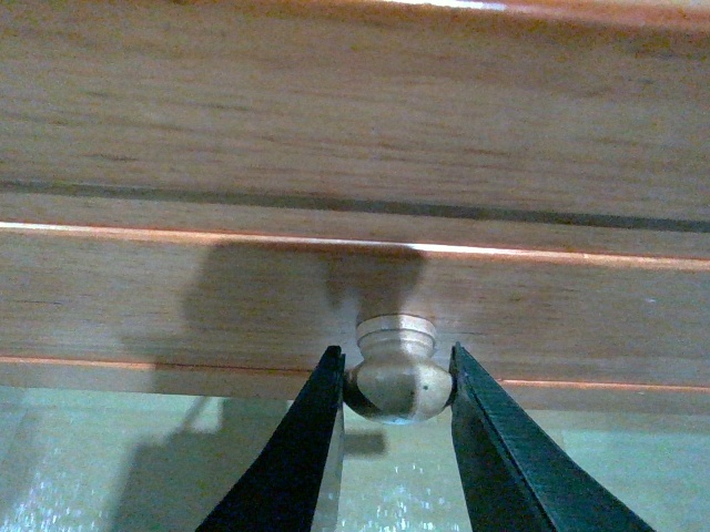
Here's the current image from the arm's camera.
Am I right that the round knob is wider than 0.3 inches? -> Yes
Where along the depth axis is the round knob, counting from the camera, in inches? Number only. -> 3.4
